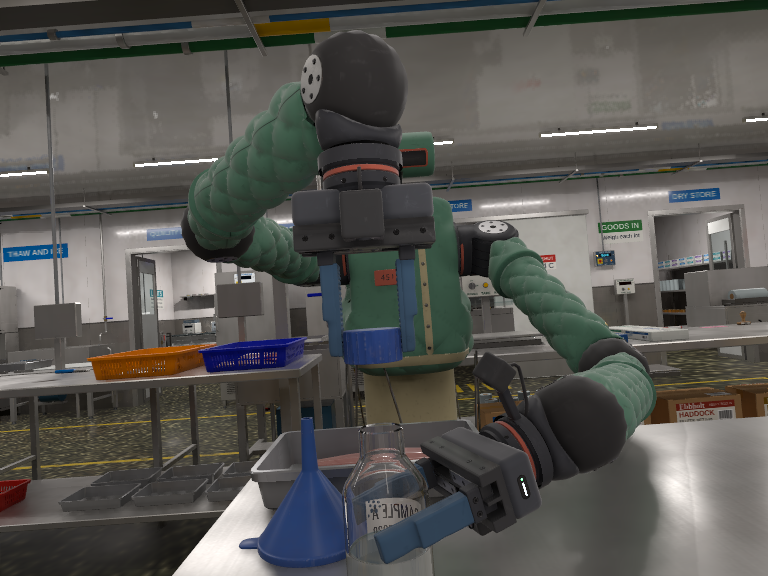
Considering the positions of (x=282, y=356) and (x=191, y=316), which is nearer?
(x=282, y=356)

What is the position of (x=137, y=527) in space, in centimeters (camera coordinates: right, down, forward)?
(-133.3, 129.5, 279.6)

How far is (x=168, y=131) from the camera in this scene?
464.7 cm

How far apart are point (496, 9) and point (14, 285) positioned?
24.029 feet

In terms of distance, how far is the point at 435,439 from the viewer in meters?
0.489

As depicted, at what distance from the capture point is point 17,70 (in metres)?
3.385

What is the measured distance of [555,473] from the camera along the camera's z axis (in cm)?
44.5

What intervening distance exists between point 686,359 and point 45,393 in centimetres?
817.7

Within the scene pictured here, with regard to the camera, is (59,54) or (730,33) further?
(730,33)

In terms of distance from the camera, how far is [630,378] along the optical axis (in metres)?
0.662

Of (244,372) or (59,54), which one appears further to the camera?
(59,54)

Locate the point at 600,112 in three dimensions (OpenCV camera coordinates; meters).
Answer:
(2.075, -1.682, 4.956)

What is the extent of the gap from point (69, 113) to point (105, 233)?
11.081 feet

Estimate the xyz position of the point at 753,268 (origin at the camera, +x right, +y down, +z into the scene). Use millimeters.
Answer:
(2360, -125, 3302)

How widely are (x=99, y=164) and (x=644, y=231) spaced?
22.250 ft

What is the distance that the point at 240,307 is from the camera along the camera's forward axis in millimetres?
3150

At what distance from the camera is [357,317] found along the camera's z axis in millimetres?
1314

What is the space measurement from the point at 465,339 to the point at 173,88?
343.6cm

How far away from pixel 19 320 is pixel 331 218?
27.423 feet

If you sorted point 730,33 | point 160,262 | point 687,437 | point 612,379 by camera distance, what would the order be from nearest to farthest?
point 612,379 < point 687,437 < point 730,33 < point 160,262

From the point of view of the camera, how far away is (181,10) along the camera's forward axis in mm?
2515

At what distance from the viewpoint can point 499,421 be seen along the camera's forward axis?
463mm

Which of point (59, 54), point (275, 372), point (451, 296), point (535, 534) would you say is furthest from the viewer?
point (59, 54)
